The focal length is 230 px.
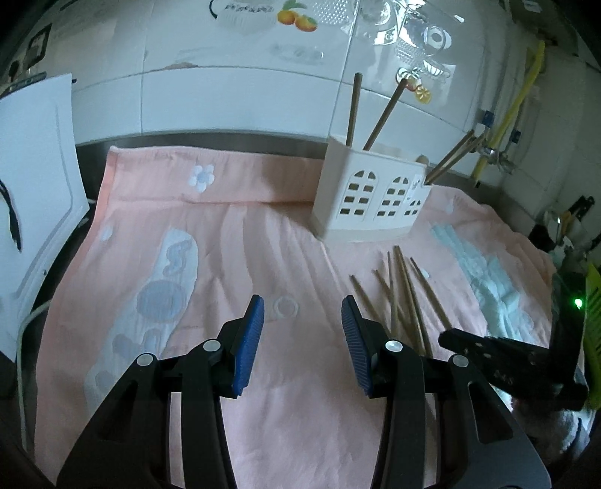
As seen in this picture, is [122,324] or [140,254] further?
[140,254]

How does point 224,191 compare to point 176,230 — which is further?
point 224,191

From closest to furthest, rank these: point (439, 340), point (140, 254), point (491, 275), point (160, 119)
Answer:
point (439, 340)
point (140, 254)
point (160, 119)
point (491, 275)

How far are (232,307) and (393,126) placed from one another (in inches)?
16.48

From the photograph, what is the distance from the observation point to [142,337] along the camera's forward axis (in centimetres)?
17.2

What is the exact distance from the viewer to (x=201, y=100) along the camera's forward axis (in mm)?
291

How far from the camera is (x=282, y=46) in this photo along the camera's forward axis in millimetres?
260

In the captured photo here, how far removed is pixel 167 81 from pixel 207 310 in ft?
1.13

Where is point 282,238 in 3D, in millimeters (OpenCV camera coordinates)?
(-29, -7, 324)

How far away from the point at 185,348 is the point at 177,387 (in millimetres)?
140

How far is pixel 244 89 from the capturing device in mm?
298

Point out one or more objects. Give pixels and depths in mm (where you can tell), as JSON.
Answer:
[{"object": "white appliance", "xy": [33, 158]}, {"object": "white slotted utensil holder", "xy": [370, 201], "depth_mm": 310}, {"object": "yellow pipe", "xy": [514, 109]}, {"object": "steel ledge", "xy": [210, 137], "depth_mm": 321}, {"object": "pink towel", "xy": [240, 259], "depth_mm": 278}]

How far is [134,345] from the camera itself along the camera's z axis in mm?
162

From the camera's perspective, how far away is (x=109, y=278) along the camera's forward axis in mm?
205

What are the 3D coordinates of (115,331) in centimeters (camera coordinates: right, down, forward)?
(-18.9, 8.9, 16.3)

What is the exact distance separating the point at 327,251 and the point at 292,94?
25.8cm

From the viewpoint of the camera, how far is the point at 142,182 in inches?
11.66

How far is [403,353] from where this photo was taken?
0.225 ft
